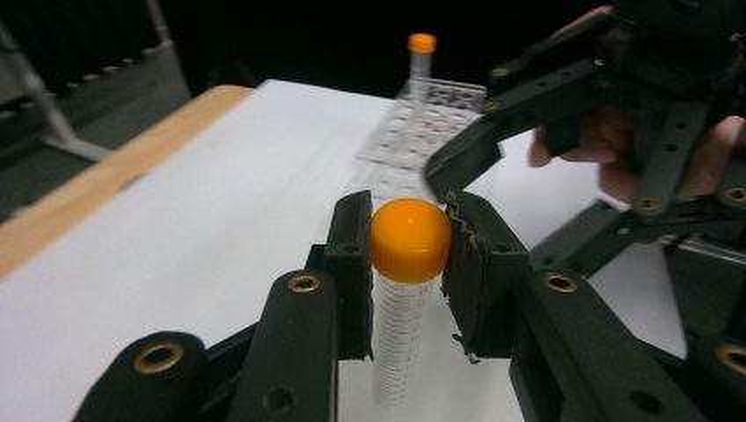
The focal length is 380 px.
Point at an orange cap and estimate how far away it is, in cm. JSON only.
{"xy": [410, 224], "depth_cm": 9.7}
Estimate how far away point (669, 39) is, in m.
0.150
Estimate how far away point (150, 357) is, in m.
0.061
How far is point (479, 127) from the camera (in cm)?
17.4
